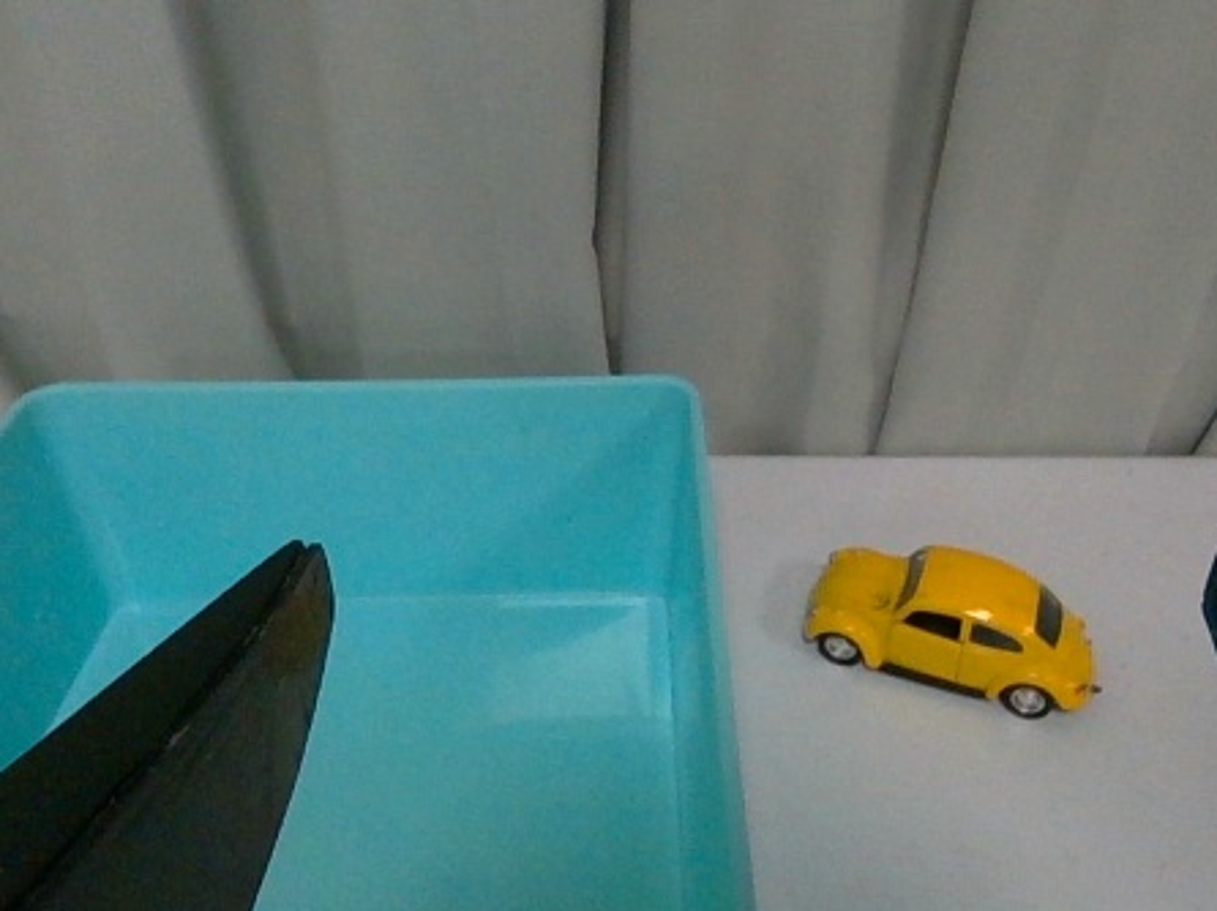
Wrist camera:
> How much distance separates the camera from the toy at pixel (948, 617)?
Estimated at 0.394 m.
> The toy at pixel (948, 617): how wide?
It measures about 0.050 m.
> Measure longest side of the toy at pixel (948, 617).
My estimate is 0.101 m.
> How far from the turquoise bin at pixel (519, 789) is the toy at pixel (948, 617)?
Estimated: 0.163 m.
